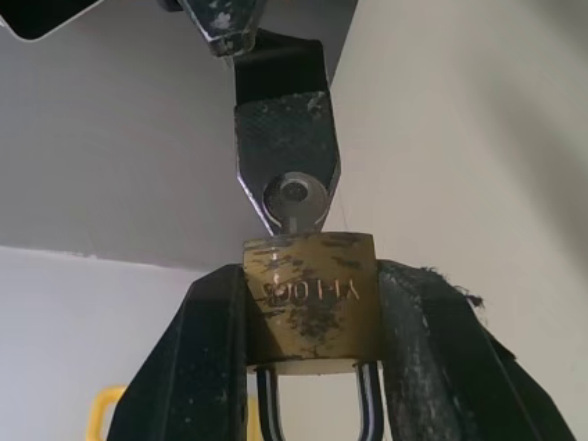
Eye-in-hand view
What depth would a depth sensor at the camera report for pixel x=86, y=219? In mm, please. Tell me briefly.
829 millimetres.
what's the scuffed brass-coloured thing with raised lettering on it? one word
padlock
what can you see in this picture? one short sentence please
a brass padlock held between dark gripper fingers, a key with a round head gripped by another dark jaw, and part of a yellow loop-shaped thing.
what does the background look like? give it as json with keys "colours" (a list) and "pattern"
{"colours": ["grey", "white", "cream"], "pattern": "plain"}
Camera distance of the padlock at x=312, y=297? In mm, please. Tell me briefly.
93 millimetres.
